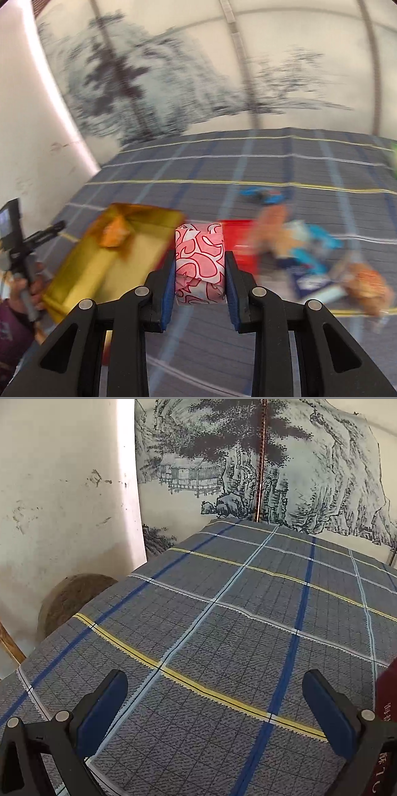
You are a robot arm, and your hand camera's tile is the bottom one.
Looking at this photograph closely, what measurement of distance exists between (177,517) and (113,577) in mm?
411

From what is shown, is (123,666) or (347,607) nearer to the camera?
(123,666)

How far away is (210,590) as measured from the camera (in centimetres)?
27.5

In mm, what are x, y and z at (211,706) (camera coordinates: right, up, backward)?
(9, -86, -147)

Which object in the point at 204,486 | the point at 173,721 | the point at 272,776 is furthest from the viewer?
the point at 204,486

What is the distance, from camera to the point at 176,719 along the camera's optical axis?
0.456 feet

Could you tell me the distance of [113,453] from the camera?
65.6 centimetres

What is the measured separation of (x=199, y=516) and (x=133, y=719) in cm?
71.0

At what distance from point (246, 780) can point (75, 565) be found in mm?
861

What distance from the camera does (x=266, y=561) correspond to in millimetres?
345

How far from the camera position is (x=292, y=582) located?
11.43 inches

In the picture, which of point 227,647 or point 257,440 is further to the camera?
point 257,440

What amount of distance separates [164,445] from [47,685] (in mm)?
784

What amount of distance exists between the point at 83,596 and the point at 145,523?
0.402 m

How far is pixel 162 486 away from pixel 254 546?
1.696ft

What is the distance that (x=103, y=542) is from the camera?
31.82 inches

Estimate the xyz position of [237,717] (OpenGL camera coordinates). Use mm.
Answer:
(29, -92, -138)

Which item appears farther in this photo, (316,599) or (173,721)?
(316,599)

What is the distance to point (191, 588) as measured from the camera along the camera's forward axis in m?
0.281

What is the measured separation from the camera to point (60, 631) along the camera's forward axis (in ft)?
0.711

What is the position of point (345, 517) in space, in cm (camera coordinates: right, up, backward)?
(44.7, 25.8, -48.9)

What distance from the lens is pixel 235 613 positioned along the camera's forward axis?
23.6 cm

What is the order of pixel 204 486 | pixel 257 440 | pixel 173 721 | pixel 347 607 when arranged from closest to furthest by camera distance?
pixel 173 721
pixel 347 607
pixel 257 440
pixel 204 486
